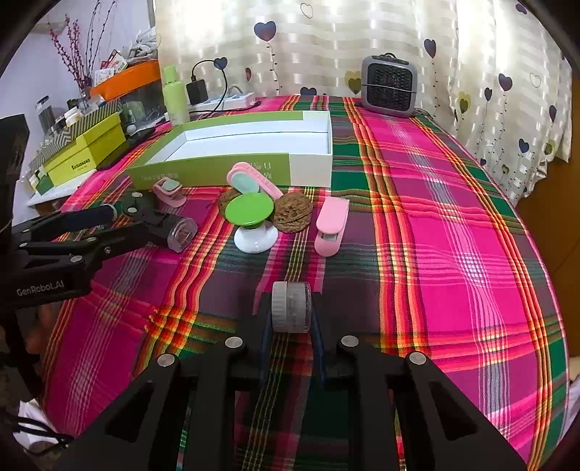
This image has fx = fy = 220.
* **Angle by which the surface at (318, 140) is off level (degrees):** 2 deg
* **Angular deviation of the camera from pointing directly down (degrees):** 43 deg
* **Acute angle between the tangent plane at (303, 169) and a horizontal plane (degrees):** 90 deg
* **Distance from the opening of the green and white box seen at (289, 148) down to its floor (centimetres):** 3.4 cm
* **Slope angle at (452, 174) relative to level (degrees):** 0 deg
